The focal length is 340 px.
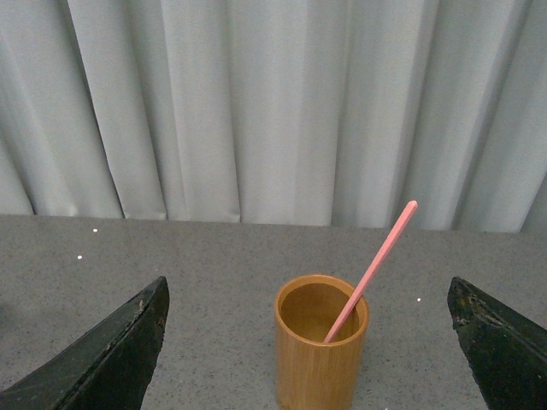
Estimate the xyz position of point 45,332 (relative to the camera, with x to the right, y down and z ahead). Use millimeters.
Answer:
(-287, 156, 424)

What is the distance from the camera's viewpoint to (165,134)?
1.887 feet

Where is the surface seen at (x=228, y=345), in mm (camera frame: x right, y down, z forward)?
(-54, 164, 408)

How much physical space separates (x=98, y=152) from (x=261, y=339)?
415 millimetres

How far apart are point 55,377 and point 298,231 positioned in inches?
21.93

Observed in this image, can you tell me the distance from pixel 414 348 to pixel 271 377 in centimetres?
17.6

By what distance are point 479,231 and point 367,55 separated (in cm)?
41.1

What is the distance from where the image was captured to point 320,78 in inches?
19.68

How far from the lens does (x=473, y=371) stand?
3.51 inches

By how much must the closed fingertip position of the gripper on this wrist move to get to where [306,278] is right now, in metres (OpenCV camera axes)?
(0.023, 0.043, 0.223)

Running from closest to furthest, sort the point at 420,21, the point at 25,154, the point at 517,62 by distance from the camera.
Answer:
the point at 420,21
the point at 517,62
the point at 25,154

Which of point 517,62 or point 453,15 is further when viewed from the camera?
point 517,62

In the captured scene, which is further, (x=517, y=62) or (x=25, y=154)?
(x=25, y=154)

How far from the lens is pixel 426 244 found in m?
0.579

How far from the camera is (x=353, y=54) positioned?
1.697 ft

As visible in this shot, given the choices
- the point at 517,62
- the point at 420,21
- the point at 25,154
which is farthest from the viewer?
the point at 25,154

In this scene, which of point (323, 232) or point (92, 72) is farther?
point (323, 232)

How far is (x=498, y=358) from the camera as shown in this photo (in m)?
0.080

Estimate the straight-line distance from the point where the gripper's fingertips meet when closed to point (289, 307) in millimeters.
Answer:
231

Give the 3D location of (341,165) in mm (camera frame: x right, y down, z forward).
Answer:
(121, -79, 612)

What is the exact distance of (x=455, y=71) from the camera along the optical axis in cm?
52.5

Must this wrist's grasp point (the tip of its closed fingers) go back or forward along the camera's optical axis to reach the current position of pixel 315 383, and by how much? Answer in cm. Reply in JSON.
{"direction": "forward", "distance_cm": 18.9}

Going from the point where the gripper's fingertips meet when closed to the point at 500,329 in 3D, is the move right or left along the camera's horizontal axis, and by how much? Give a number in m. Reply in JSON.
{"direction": "right", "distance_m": 0.045}

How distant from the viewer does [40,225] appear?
62.5cm

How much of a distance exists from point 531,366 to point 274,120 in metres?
0.509

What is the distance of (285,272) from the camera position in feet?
1.700

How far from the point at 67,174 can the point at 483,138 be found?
0.734 metres
